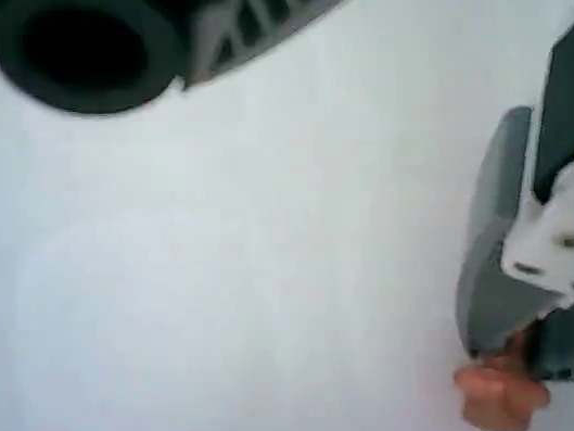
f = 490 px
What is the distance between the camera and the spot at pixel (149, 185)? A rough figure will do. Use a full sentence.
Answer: The camera is separated from the spot at pixel (149, 185) by 10 in.
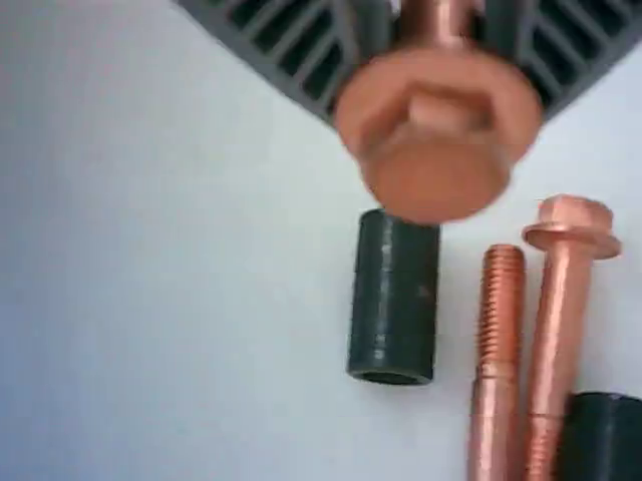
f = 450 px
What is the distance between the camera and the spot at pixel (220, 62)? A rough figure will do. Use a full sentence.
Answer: The camera is separated from the spot at pixel (220, 62) by 8 in.
